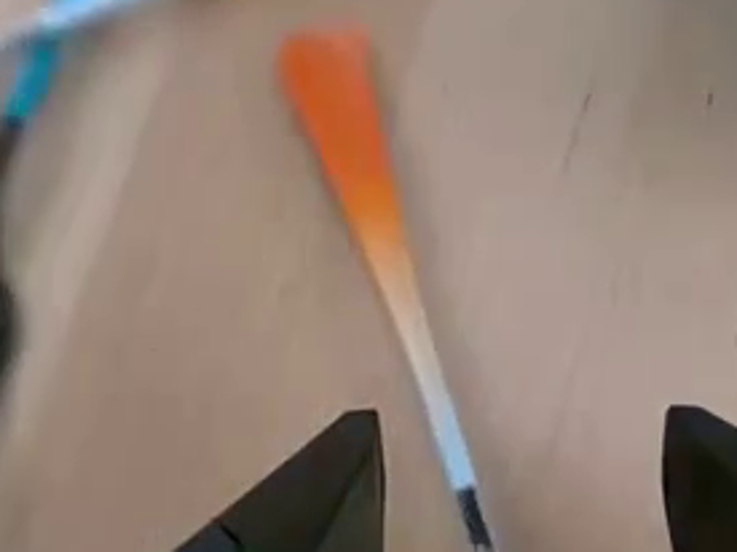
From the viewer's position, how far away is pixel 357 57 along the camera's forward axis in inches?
6.84

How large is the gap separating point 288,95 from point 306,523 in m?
0.12

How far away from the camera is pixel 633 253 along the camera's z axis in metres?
0.17

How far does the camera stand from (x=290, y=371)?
0.540ft

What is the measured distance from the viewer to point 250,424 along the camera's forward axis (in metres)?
0.16

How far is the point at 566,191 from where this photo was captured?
169 millimetres

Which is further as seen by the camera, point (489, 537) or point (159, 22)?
point (159, 22)

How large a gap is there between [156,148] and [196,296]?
0.03 meters

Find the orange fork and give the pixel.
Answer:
(387, 269)

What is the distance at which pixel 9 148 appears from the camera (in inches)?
6.95

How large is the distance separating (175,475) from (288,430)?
2.2cm

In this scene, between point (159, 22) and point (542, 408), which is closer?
point (542, 408)

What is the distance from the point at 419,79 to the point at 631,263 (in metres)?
0.06

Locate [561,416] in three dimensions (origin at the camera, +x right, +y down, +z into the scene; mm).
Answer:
(36, 26, 160)

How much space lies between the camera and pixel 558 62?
0.573 ft

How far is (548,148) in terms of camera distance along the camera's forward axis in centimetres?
17.1

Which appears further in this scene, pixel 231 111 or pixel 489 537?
pixel 231 111

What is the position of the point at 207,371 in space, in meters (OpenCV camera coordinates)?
(-0.030, 0.018, 0.166)
